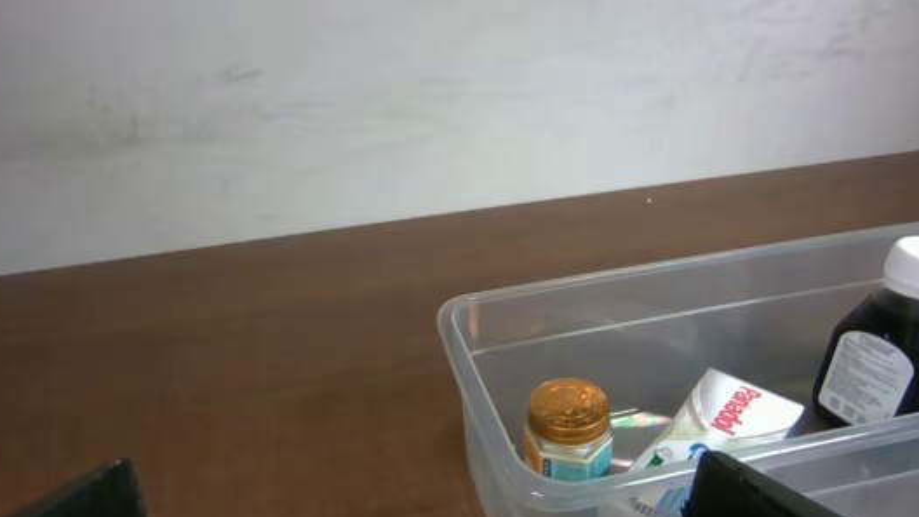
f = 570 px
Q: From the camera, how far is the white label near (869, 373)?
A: 0.296 meters.
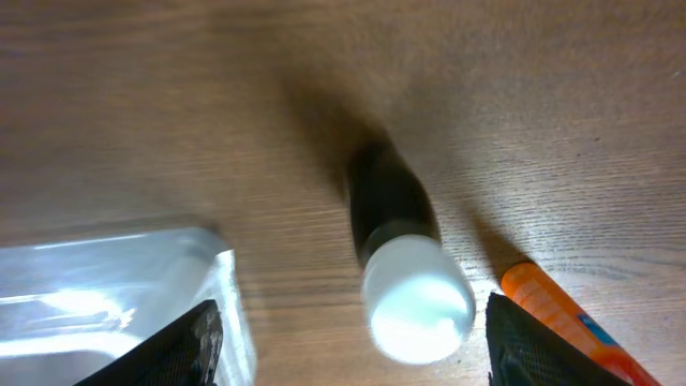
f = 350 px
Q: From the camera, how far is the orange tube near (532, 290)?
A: 0.195 meters.
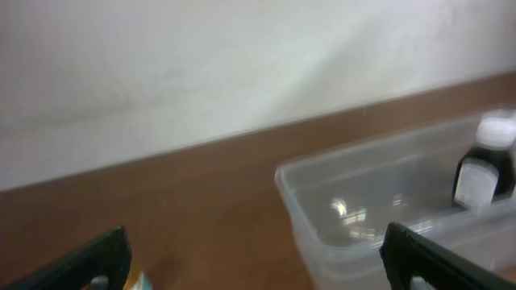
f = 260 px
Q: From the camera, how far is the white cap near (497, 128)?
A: 0.265 meters.
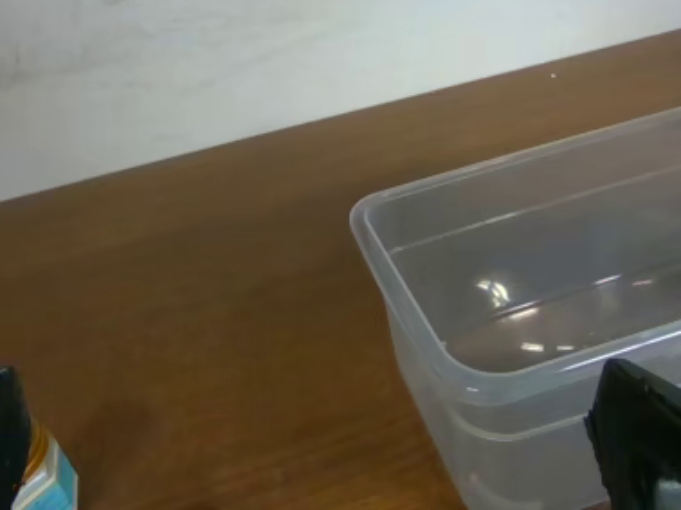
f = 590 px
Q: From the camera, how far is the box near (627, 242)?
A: 0.339 meters.
